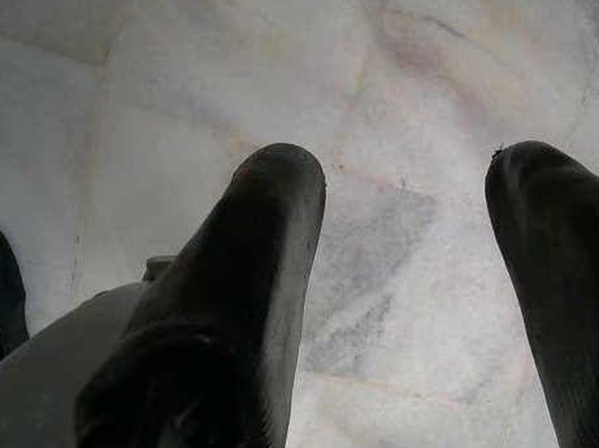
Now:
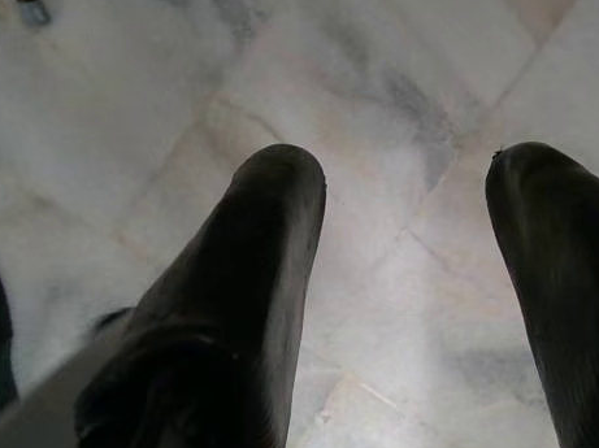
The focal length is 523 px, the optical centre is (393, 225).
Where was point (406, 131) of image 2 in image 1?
out of view
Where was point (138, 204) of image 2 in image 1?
[346, 131]
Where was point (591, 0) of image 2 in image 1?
out of view
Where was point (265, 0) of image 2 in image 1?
out of view
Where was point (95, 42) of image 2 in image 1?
out of view
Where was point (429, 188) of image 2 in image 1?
out of view
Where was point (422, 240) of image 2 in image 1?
out of view
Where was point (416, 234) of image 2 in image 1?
out of view
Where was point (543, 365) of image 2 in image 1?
on the gripper
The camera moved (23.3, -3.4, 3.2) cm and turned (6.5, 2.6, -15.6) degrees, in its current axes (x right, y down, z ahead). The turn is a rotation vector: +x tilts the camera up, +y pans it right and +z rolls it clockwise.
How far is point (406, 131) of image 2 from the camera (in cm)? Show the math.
Same point in image 1: out of view, so can't triangulate
Estimated depth ≈ 65.8 cm
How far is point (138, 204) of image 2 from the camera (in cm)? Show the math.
Same point in image 1: (346, 131)
Lens distortion: small
Without the rotation = (346, 131) rotated by (-6.5, -2.6, 15.6) degrees = (342, 178)
Shift in x = 342 - 138 = 204 px
Pixels from centre = 342 - 393 = -51 px
Depth = (focal length × move right - pixels from centre × move ahead) / shift = (523 × 23.3 - (-51) × 3.2) / 204 = (12185.9 - (-163.2)) / 204 = 12349.1 / 204 = 60.5 cm
